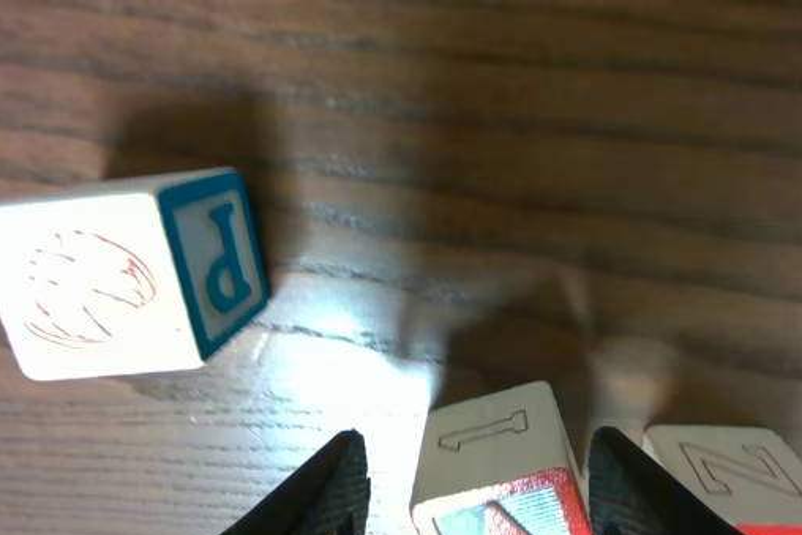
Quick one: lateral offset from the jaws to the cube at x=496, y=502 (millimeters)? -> 5 to the right
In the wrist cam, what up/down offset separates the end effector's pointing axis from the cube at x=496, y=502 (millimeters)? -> 1 down
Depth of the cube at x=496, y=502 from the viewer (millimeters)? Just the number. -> 89
